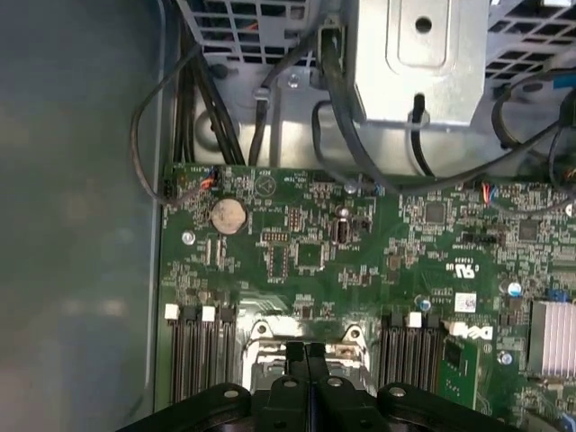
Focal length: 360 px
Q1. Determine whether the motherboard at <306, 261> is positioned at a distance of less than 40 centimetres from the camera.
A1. Yep.

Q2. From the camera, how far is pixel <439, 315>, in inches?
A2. Maybe 8.3 inches.

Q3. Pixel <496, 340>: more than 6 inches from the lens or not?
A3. Yep.

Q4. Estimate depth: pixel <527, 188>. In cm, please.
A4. Roughly 21.4 centimetres from the viewpoint.

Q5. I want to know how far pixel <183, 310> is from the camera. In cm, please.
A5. Around 19.8 centimetres.

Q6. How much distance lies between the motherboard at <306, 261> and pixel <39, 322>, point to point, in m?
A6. approx 0.138 metres

